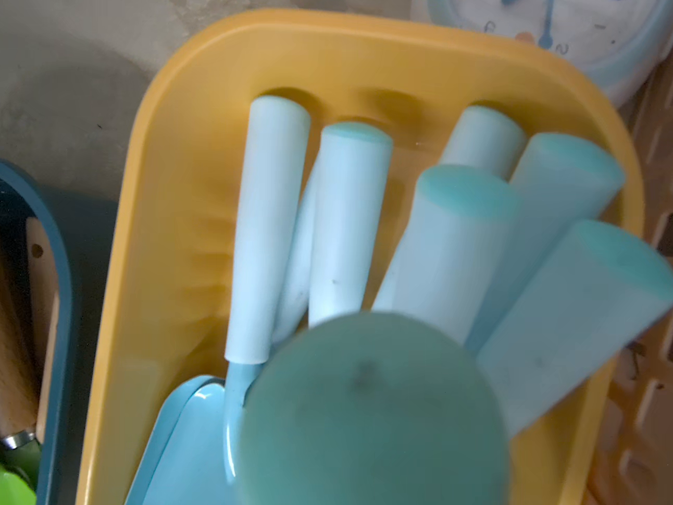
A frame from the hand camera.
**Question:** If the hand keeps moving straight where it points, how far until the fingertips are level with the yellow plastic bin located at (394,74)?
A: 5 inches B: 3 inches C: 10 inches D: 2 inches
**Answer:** B

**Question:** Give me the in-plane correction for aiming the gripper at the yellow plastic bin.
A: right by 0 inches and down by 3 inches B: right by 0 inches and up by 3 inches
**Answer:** B

